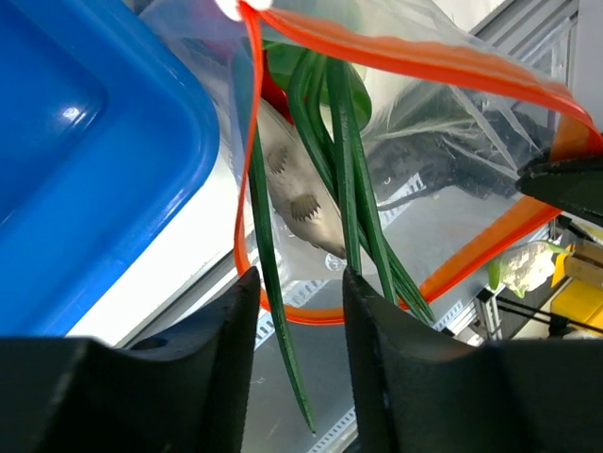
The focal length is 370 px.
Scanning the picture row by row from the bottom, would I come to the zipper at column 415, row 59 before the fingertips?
No.
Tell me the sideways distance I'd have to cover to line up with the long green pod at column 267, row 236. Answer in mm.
Left: 11 millimeters.
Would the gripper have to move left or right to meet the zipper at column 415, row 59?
Right.
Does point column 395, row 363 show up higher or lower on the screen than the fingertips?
Lower.
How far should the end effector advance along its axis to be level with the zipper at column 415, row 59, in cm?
~0.7 centimeters.
